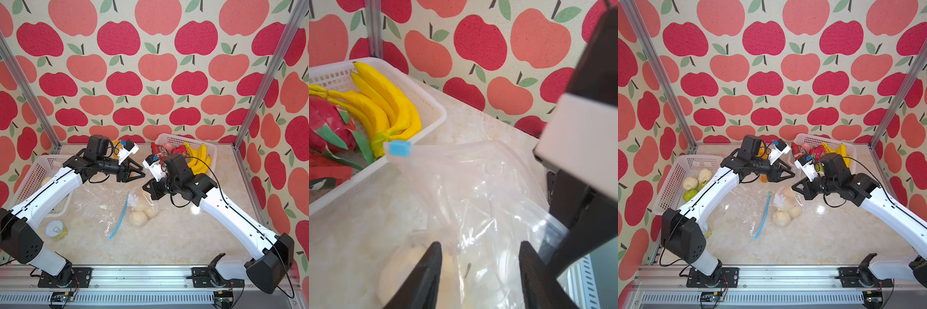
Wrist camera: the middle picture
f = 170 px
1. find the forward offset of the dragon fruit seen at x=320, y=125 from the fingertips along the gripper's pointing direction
0.241 m
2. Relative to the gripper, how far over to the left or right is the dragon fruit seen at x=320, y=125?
Left 0.295 m
